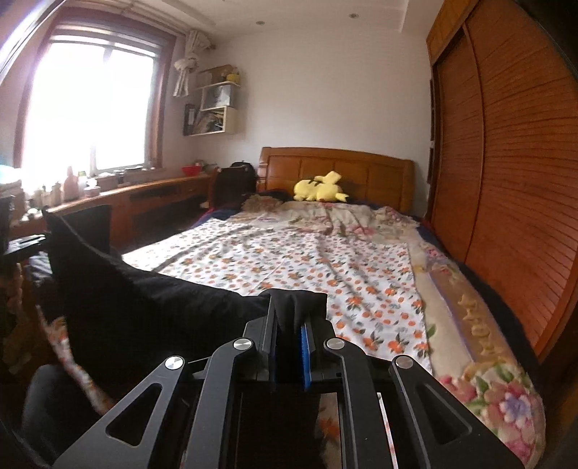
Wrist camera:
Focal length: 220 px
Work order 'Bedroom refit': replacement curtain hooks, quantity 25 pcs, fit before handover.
[request] Depth check: is the spot at (335, 363) in front of the wooden headboard at (336, 162) from the camera's point of view?
[reply] Yes.
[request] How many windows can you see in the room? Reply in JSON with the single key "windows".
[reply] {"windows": 1}
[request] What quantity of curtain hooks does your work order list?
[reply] 25 pcs
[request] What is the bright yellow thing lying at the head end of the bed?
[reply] It looks like a yellow soft toy.
[request] For my depth test, please say which of the spot at (400, 138) and the spot at (254, 156) is the farther object.
[reply] The spot at (254, 156).
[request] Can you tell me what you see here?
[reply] I see a bedroom with a flower-patterned bed, a wooden headboard, a tall brown wardrobe on the right, a bright window on the left, and a black garment with shiny buttons in the foreground.
